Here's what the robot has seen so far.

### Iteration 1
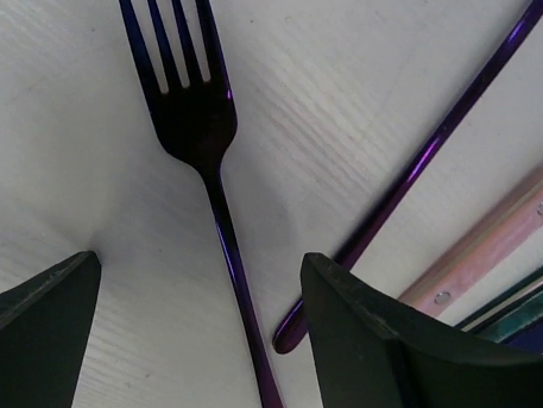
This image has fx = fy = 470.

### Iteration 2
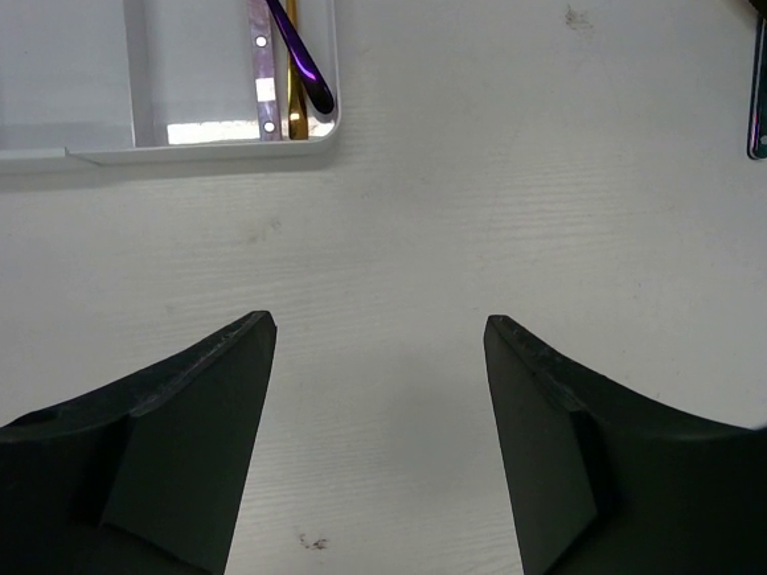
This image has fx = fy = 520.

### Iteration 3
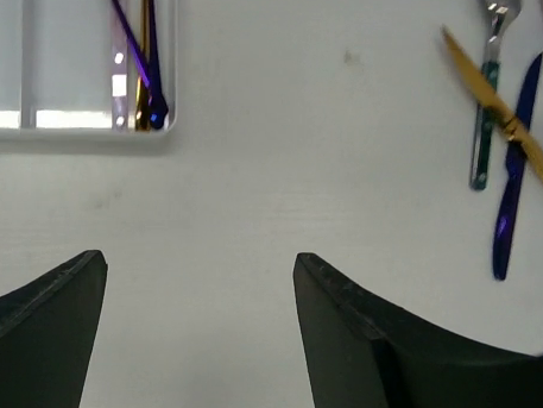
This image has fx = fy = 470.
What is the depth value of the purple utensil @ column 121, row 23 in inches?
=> About 13.3 inches from the camera.
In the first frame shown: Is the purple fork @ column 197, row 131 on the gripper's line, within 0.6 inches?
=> no
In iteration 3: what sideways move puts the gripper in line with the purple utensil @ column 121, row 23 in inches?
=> Something like 2.6 inches left.
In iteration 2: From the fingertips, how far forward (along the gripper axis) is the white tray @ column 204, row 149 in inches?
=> Something like 5.4 inches.
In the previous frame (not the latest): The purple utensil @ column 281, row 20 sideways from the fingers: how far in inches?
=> Around 2.3 inches left.
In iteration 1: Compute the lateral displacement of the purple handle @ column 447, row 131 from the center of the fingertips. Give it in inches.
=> About 3.1 inches right.
